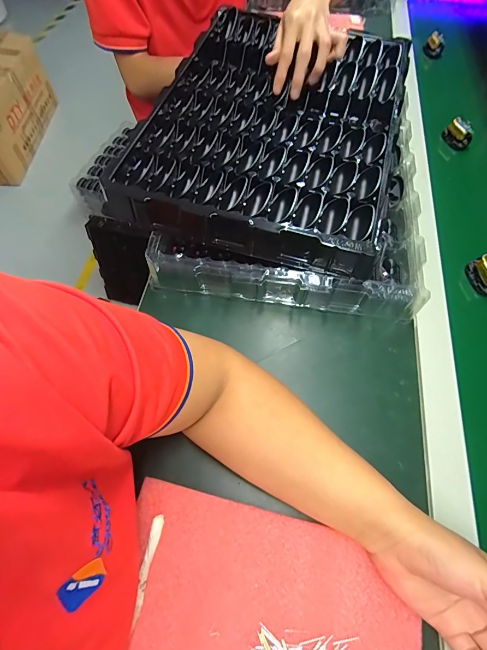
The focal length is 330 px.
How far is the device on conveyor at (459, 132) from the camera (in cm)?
57.6
